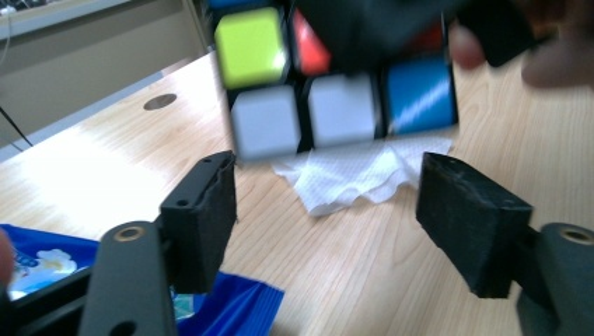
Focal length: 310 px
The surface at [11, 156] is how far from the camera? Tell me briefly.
Close to 123.1 centimeters.
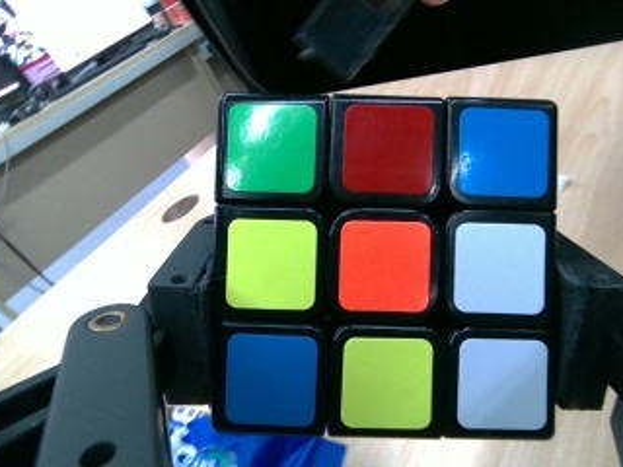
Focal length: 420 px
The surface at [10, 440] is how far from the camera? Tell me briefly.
Close to 6.2 centimeters.
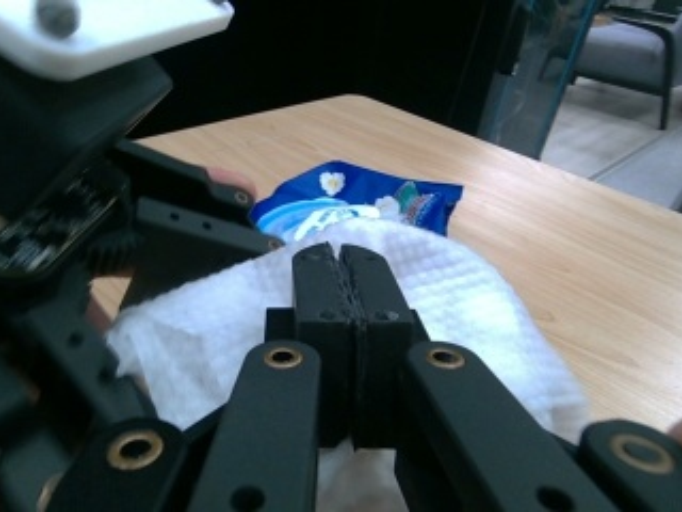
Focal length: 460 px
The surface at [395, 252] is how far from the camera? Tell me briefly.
Close to 12.6 centimeters.
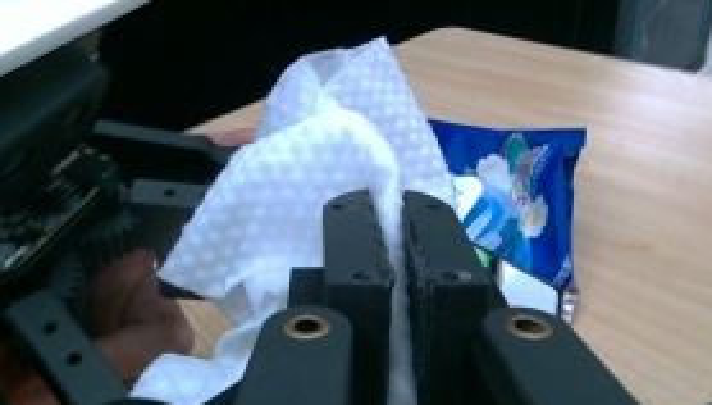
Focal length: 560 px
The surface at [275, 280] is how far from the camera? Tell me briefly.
Close to 10.4 centimeters.
